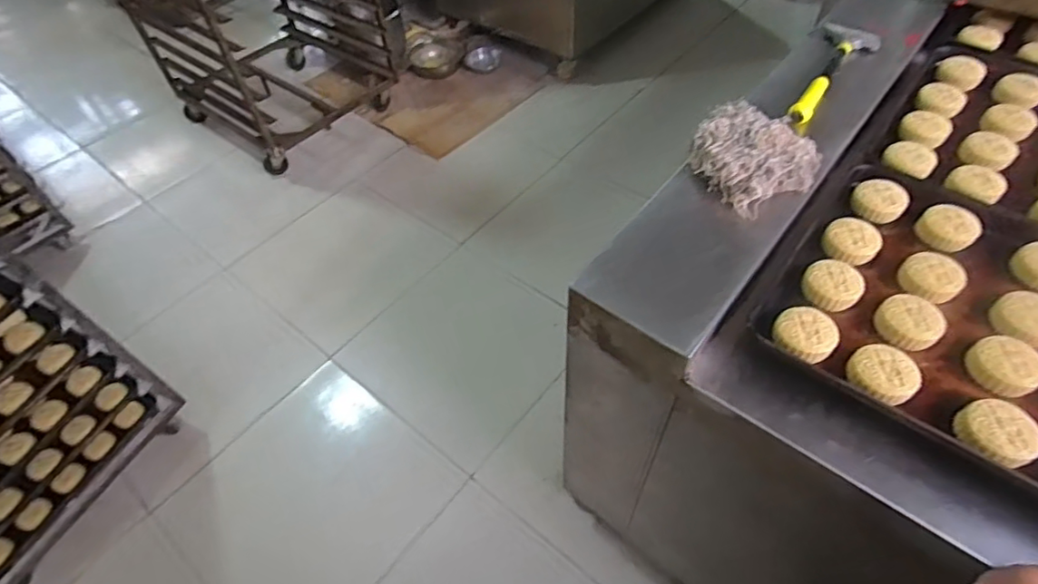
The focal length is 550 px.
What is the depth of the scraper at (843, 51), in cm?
93.0
